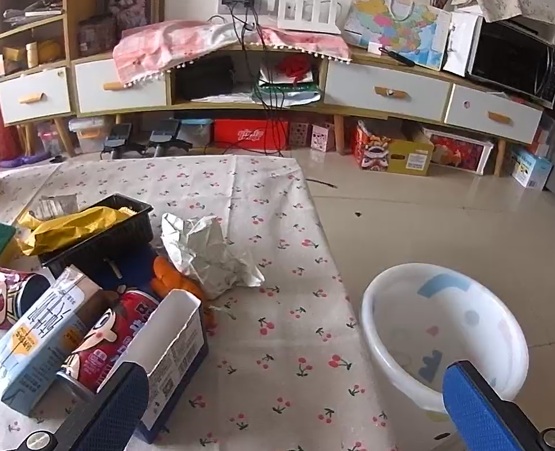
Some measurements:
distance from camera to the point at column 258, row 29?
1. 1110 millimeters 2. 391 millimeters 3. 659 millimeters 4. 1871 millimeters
1
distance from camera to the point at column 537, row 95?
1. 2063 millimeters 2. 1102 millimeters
2
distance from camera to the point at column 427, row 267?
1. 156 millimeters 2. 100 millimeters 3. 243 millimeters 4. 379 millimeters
4
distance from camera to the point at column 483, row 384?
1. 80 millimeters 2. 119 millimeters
1
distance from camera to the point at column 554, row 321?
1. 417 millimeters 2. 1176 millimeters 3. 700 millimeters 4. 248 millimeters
3
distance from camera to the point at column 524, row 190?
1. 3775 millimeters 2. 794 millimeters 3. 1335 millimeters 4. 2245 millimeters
3
